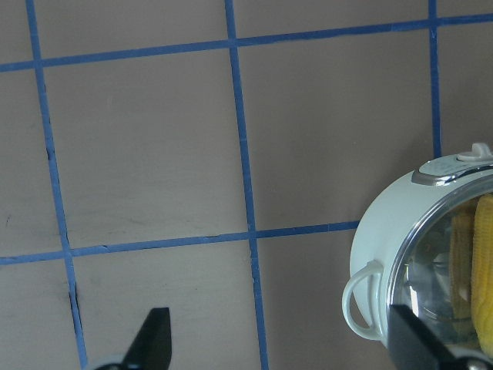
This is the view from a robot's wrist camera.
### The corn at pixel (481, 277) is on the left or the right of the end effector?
right

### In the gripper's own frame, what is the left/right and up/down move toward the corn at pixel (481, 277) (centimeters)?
23.8 cm to the right, 6.4 cm down

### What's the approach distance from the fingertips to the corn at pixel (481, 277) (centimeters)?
approximately 21.5 cm

